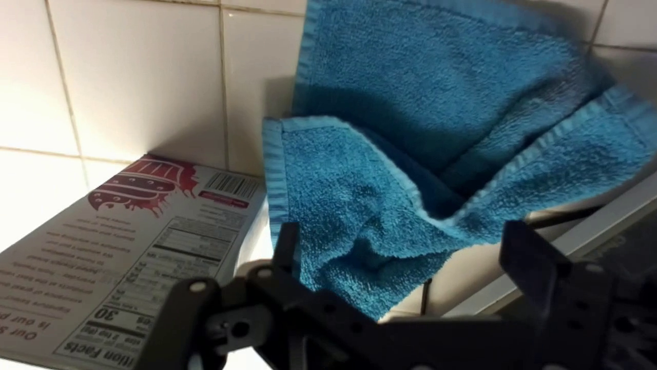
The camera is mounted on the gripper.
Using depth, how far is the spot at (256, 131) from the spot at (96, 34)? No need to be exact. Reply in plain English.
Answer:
Close to 5 inches.
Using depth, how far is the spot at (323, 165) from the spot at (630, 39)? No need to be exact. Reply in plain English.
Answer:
Close to 8 inches.
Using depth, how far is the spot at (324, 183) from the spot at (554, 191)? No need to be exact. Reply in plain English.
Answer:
Close to 6 inches.
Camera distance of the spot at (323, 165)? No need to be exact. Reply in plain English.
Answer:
Looks like 10 inches.
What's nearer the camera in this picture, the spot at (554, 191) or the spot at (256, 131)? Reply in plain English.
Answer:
Should be the spot at (554, 191).
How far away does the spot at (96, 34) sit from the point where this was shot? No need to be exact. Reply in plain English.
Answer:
Looks like 10 inches.
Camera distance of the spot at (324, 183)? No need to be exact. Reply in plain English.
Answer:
Around 10 inches.
